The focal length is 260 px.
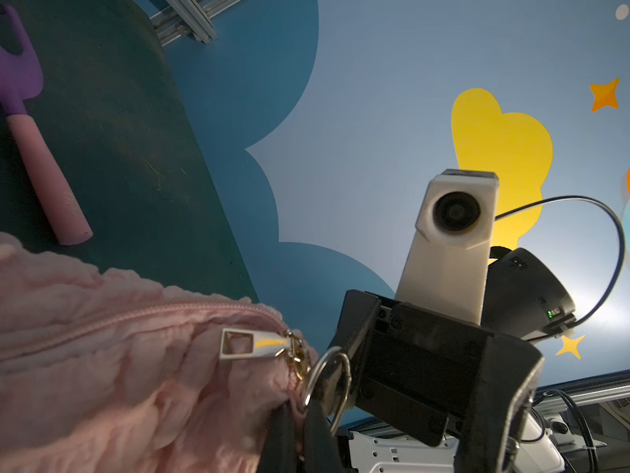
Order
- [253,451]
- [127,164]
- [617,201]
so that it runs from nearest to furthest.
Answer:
[253,451] → [127,164] → [617,201]

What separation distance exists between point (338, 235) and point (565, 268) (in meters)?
0.473

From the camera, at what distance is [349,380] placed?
0.125m

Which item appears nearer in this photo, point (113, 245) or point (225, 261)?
point (113, 245)

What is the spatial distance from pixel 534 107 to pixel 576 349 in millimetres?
490

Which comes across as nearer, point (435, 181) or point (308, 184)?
point (435, 181)

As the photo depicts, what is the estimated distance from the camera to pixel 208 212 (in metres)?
0.481

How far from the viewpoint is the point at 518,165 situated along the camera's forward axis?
55.0 centimetres

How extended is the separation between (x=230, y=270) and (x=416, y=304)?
40.1 centimetres

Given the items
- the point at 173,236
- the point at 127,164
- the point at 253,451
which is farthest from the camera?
the point at 173,236

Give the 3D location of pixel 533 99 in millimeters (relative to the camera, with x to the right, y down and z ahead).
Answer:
(404, -236, 530)

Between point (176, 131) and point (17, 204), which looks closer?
point (17, 204)

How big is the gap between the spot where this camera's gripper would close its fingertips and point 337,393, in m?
0.032

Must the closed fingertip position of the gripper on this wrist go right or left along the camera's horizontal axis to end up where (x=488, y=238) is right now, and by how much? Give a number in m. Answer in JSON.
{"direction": "right", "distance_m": 0.095}

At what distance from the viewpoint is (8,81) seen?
0.679 feet

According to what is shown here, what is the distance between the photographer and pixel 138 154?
349 millimetres

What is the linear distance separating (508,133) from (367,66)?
0.976 feet

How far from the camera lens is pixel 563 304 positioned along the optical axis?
0.614ft

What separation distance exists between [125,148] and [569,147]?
750mm

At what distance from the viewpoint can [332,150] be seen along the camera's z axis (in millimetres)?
579

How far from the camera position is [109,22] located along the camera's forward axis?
0.376 metres

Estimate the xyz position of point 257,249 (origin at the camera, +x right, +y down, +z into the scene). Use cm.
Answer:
(-14.0, 3.3, 63.0)

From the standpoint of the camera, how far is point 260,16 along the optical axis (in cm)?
54.7

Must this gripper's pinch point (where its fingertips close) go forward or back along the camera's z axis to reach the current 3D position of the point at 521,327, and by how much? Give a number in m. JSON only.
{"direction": "forward", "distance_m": 0.105}

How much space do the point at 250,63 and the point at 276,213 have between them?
0.955 ft

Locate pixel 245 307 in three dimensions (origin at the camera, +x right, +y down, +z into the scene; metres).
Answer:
(-0.027, 0.026, 0.100)

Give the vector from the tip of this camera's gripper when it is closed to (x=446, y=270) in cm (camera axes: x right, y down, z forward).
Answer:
(7.9, -3.9, 6.3)
